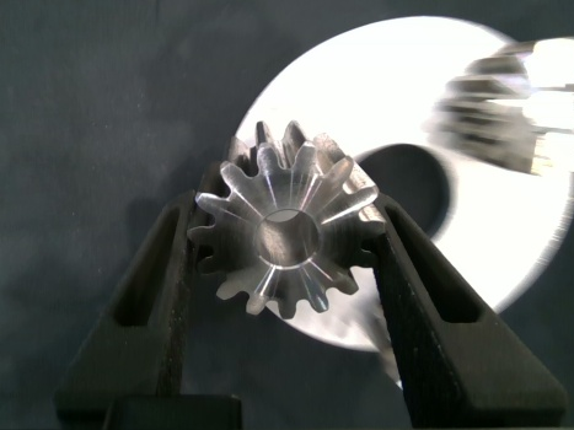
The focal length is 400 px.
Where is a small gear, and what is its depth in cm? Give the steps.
Pixel: (298, 215)
Edges: (243, 292), (340, 150)
Size in the image = sqrt((340 - 243)^2 + (292 - 150)^2) = 172 px
True size ≈ 4.5 cm
Depth = focal length * true size / size in the image = 400 * 4.5 / 172 = 10.5 cm
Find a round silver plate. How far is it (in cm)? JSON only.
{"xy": [360, 87], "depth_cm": 14.3}
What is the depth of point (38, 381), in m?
0.204
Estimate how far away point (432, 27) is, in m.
0.135
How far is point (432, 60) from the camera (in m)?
0.138
